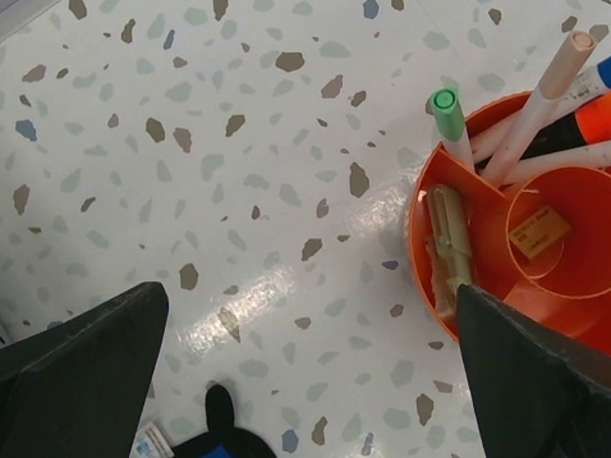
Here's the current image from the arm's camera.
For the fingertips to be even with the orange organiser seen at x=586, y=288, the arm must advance 5cm.
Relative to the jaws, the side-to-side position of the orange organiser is 13cm to the right.
